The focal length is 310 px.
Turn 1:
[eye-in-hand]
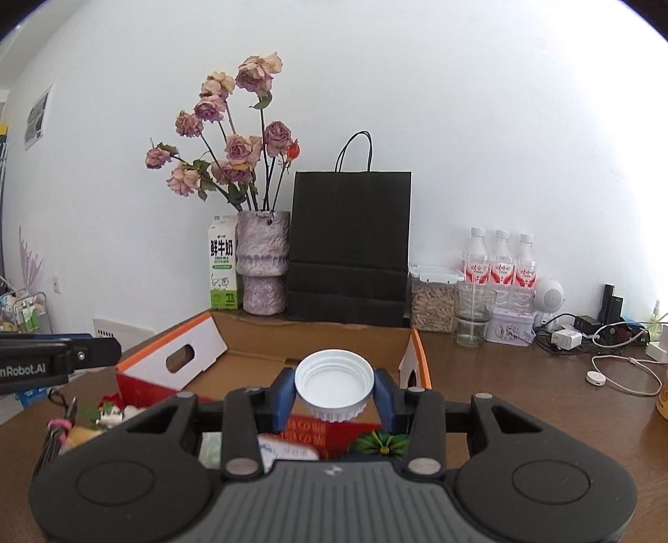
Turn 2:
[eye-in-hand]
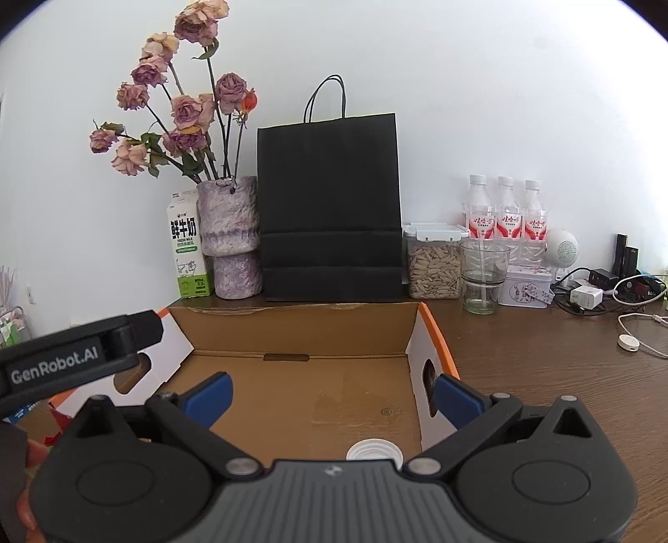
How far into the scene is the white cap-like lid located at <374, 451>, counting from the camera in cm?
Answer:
22.5 cm
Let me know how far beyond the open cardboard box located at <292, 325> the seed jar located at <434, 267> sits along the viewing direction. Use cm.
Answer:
14.9 cm
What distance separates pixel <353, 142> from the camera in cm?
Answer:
46.4 cm
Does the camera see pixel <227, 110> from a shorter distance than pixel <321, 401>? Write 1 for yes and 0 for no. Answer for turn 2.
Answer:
0
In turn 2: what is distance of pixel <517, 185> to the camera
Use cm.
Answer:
51.8 cm
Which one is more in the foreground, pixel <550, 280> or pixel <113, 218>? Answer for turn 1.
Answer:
Pixel <550, 280>
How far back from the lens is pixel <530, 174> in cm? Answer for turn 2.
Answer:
50.9 cm
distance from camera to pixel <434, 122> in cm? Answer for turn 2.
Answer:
51.4 cm
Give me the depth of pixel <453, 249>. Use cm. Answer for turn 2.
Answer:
49.6 cm
